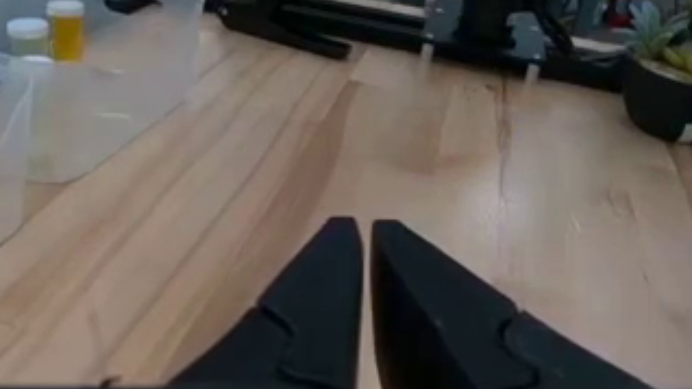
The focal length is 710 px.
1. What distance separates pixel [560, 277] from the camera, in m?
roughly 0.417m
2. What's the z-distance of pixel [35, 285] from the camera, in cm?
roughly 33.2cm
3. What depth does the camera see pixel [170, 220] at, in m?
roughly 0.399m
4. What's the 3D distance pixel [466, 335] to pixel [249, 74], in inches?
roughly 22.3in
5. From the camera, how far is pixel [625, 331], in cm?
roughly 38.3cm
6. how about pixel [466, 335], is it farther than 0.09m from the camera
no
